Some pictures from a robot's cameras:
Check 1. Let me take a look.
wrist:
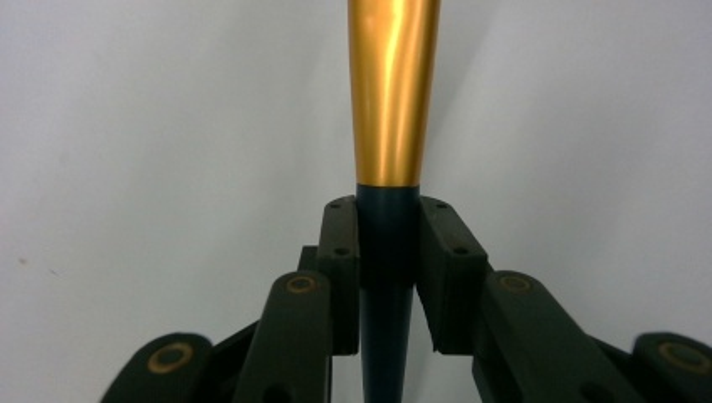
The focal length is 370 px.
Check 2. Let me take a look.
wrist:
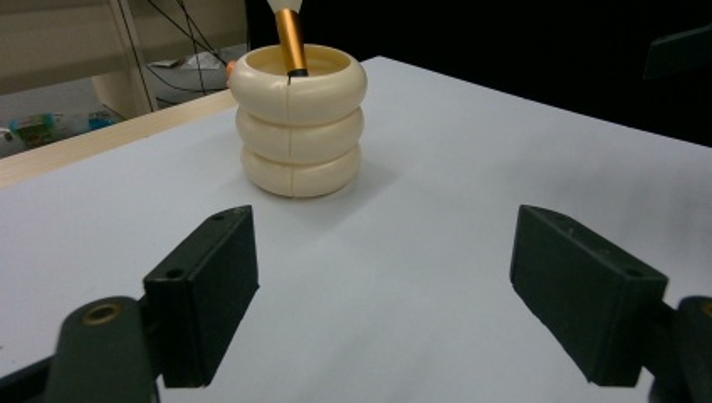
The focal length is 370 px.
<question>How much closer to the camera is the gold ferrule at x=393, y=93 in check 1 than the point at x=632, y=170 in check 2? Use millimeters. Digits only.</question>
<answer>293</answer>
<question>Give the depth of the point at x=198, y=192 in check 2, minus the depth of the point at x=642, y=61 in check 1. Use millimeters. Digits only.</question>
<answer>150</answer>
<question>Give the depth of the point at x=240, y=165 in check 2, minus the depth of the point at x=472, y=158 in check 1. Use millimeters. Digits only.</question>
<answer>185</answer>
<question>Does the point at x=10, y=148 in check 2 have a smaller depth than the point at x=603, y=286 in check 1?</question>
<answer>no</answer>
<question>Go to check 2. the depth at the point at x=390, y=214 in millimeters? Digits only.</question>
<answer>294</answer>
